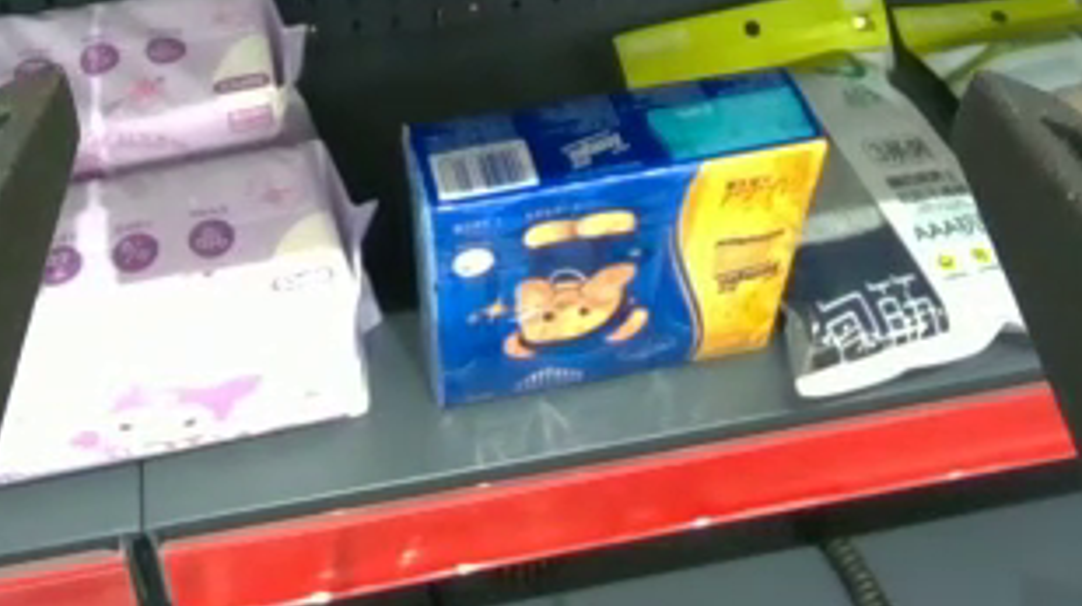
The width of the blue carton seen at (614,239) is 16.6 centimetres.
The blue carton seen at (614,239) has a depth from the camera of 46.3 centimetres.
